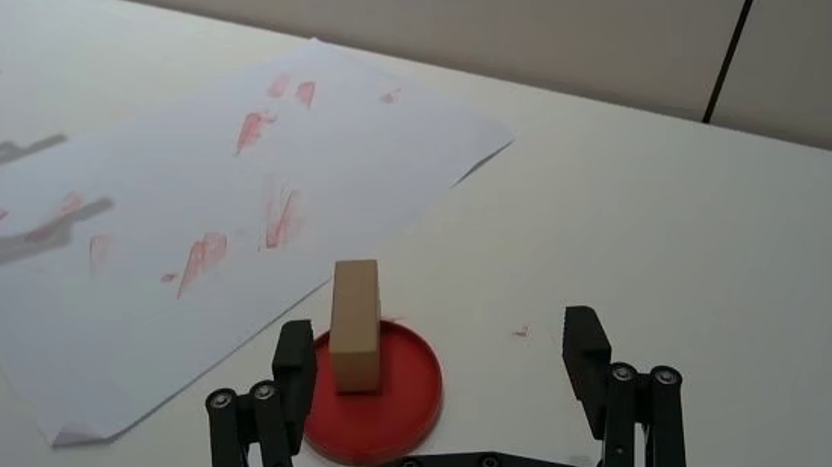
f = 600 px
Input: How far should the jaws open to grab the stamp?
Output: 1.9 centimeters.
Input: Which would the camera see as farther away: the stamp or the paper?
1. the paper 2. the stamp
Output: 1
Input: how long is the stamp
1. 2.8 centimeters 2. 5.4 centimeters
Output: 2
